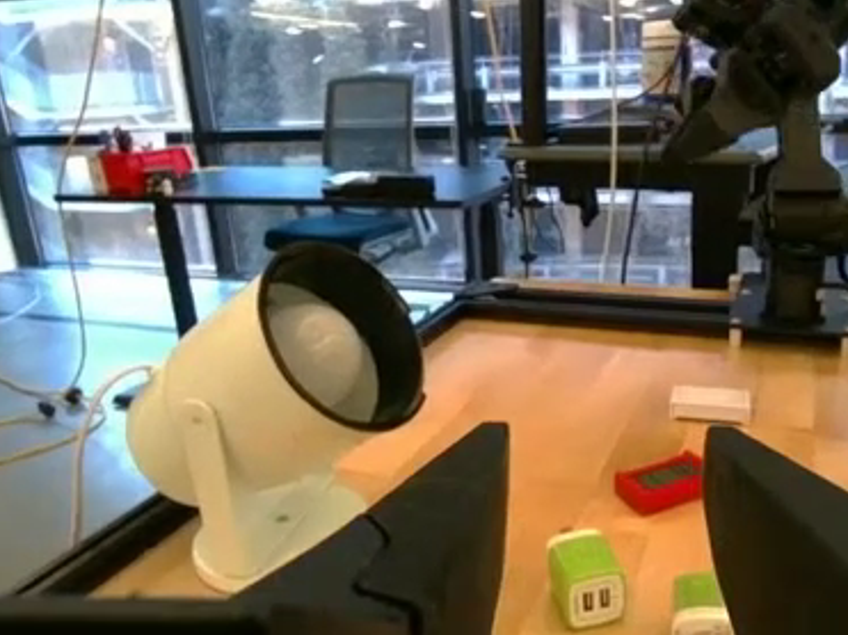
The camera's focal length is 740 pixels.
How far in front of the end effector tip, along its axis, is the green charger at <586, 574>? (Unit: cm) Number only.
20.7
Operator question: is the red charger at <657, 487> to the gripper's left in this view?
No.
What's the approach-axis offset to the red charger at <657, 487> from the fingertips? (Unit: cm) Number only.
31.6
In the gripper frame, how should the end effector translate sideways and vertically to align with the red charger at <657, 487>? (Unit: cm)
right: 6.7; down: 20.4
